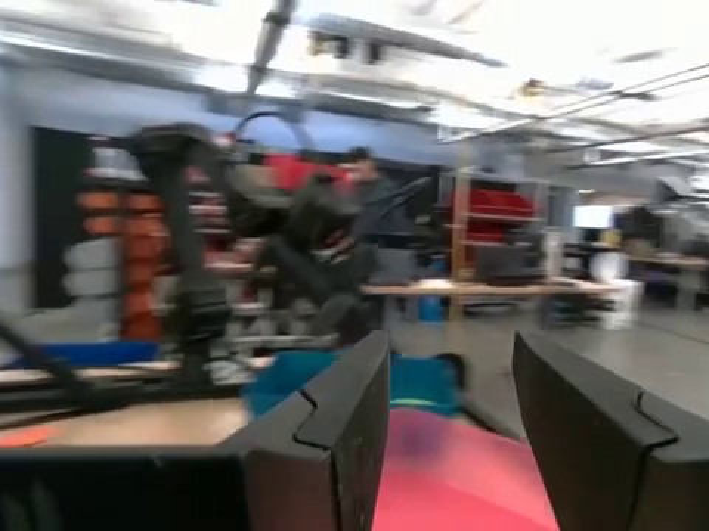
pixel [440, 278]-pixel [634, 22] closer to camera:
Pixel [440, 278].
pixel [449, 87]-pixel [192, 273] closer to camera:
Pixel [192, 273].
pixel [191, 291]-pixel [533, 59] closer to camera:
Pixel [191, 291].
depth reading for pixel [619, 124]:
16.4 feet.
